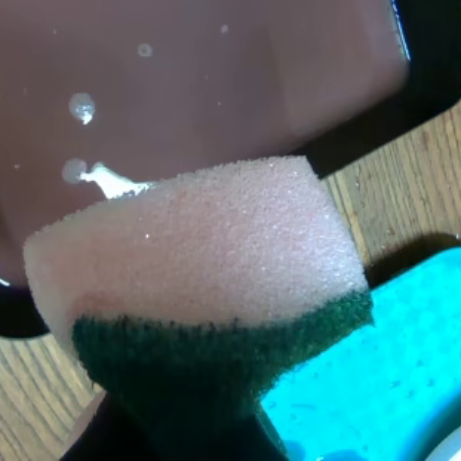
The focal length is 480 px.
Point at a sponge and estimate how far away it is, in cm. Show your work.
Pixel: (196, 277)
Endpoints: (83, 365), (331, 200)
Apparent span = √((331 − 83)² + (365 − 200)²) = 298 px
Physical span ≈ 4.7 cm
Distance from the camera = focal length × physical span / apparent span = 480 × 4.7 / 298 = 7.6 cm
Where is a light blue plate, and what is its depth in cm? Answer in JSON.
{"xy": [377, 399], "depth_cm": 31.7}
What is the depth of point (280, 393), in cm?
29.4
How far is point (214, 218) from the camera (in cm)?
7.4
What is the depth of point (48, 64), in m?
0.22
